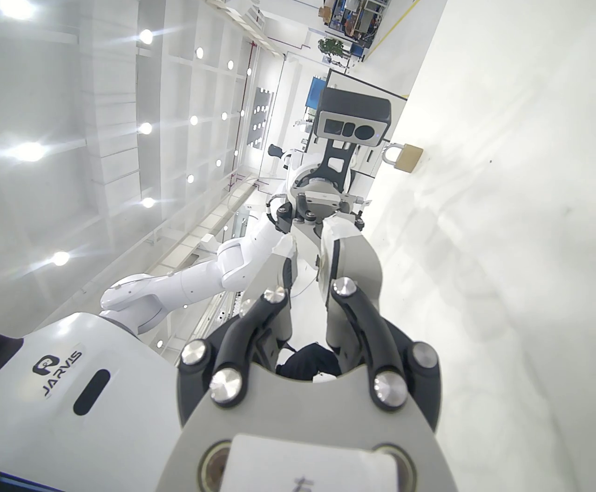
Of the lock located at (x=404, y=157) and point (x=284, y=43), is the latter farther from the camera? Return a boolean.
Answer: True
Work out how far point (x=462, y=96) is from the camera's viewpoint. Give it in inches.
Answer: ~12.0 inches.
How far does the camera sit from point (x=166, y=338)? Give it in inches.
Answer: ~201.7 inches.
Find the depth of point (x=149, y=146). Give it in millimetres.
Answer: ~3847 millimetres.
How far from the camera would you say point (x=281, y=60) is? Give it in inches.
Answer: ~220.6 inches.
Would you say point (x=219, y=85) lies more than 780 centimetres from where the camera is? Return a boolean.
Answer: False
